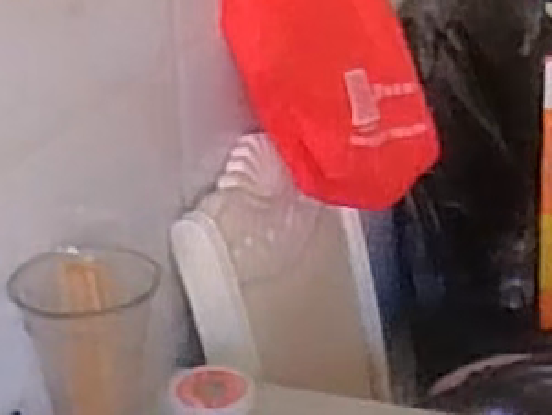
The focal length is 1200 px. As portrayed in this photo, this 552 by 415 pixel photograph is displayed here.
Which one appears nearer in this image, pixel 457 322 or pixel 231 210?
pixel 231 210

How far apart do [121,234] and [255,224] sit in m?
0.254

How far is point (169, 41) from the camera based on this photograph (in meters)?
1.189

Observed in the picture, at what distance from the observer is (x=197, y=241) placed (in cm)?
124.7

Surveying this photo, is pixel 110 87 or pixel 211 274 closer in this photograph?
pixel 110 87

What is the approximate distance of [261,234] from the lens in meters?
1.353

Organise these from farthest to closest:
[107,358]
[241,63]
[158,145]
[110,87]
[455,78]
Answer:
[455,78]
[241,63]
[158,145]
[110,87]
[107,358]

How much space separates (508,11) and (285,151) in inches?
35.18

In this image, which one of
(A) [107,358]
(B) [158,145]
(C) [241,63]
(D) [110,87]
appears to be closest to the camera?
(A) [107,358]

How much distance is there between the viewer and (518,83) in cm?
212.7

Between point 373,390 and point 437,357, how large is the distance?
1.400 ft

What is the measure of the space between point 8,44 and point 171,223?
1.218 feet

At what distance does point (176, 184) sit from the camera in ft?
4.097

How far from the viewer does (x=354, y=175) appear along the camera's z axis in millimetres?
1375

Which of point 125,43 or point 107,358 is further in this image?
point 125,43

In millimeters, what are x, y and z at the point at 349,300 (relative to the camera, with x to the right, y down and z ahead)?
(96, 120, 1571)

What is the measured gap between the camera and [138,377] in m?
0.988

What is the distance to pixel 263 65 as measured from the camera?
1328 millimetres

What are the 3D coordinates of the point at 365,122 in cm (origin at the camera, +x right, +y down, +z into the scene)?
(10.4, -9.9, 138.8)

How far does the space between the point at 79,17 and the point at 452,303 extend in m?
1.143

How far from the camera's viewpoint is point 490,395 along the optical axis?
53.75 inches

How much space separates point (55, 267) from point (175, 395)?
16.0cm

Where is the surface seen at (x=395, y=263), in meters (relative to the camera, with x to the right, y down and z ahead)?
(0.200, 0.094, 2.019)
